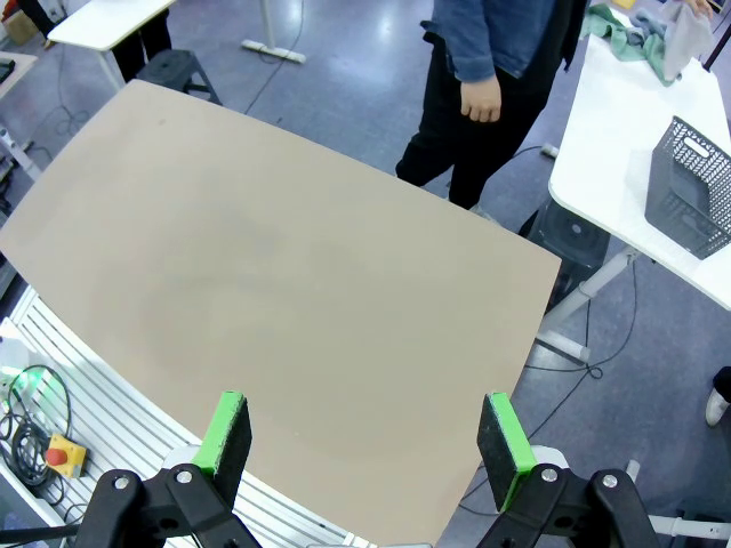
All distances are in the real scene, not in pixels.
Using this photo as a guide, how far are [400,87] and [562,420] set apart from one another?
1.881 meters

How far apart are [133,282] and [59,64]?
10.781 ft

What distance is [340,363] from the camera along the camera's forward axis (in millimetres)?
655

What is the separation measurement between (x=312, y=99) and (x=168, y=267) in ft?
5.551

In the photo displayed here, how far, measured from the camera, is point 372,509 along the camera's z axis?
0.565 metres

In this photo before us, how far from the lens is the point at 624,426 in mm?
1428

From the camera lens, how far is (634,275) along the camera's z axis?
66.69 inches

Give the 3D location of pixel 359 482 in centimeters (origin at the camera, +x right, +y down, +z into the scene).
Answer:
(-1.4, 30.3, 58.2)

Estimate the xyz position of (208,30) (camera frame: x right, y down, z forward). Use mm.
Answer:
(-1152, -1821, 2435)

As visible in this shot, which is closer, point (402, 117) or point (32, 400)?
point (32, 400)

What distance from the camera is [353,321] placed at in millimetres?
684

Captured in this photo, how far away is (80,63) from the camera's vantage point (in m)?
2.376

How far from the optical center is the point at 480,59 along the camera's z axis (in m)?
0.755

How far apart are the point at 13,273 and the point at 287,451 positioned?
200.3 centimetres

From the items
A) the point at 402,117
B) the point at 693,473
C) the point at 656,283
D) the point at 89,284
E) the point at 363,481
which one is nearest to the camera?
the point at 363,481

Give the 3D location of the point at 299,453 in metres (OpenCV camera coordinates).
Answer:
(-0.106, 0.263, 0.597)

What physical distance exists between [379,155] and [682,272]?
1489mm

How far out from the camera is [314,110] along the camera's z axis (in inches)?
81.42

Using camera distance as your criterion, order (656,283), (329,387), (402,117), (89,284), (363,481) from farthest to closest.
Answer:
(402,117)
(656,283)
(89,284)
(329,387)
(363,481)

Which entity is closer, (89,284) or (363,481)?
(363,481)

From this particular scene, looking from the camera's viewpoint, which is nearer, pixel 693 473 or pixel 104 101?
pixel 693 473

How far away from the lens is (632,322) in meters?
1.603

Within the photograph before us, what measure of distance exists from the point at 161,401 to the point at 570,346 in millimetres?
1483
